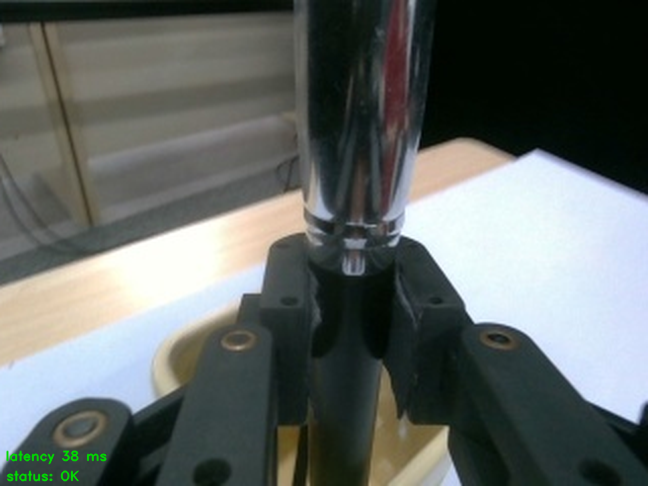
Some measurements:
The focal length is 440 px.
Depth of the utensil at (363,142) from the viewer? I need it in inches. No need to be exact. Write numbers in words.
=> three inches
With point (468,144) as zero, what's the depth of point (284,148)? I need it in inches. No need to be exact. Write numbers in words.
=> forty-nine inches
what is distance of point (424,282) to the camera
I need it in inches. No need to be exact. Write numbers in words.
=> three inches
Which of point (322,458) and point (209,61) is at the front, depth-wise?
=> point (322,458)
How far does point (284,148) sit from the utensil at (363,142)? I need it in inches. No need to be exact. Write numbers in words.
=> seventy-two inches
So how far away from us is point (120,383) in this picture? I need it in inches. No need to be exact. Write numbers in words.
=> nine inches
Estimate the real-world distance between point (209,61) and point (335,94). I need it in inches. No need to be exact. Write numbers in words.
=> fifty-nine inches
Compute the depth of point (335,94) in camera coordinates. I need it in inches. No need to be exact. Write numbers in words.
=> three inches
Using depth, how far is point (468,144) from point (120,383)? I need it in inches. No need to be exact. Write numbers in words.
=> twenty-one inches
